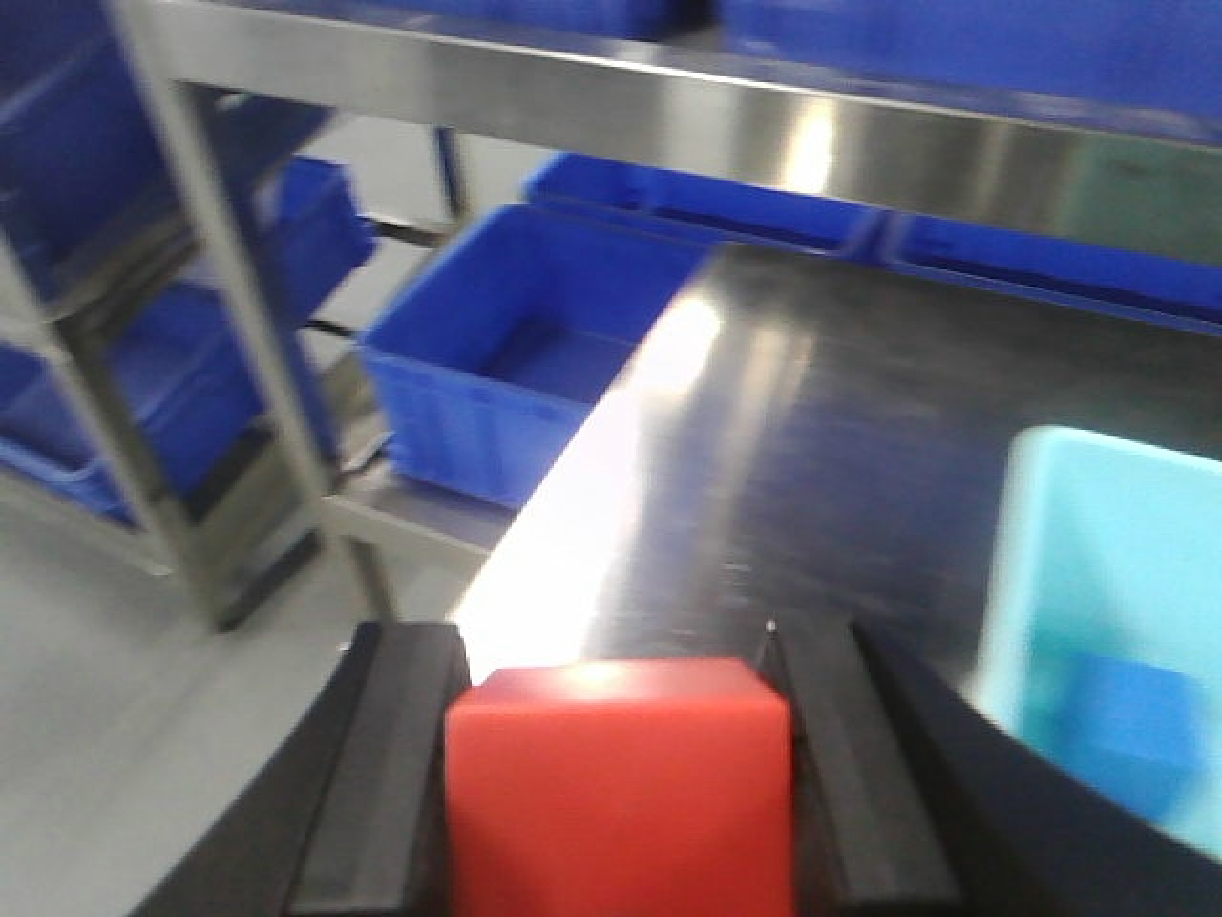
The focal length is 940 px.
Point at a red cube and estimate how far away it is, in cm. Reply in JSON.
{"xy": [617, 788], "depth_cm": 9.1}
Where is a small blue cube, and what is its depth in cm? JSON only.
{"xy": [1131, 717], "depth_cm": 29.6}
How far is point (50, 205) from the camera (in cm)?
98.3
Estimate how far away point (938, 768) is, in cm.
7.9
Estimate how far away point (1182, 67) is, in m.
0.49
